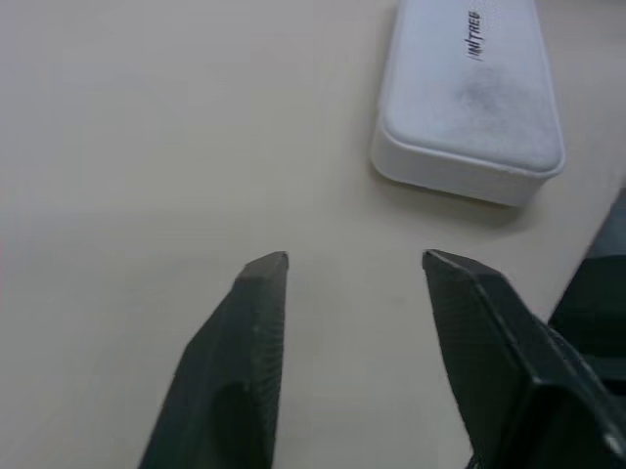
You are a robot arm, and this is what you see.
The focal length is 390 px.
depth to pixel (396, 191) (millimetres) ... 169
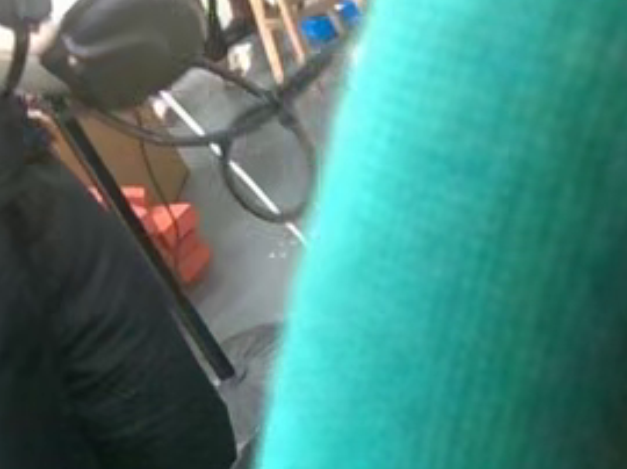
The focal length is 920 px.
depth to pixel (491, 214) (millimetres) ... 57
